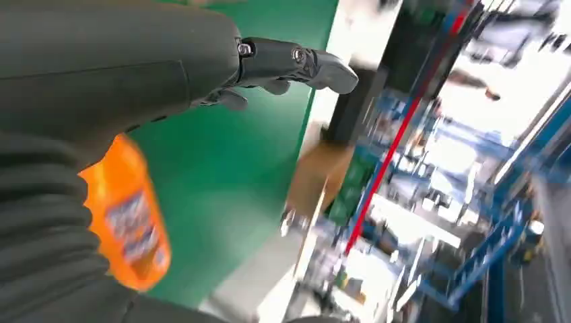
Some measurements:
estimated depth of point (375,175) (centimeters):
248.2
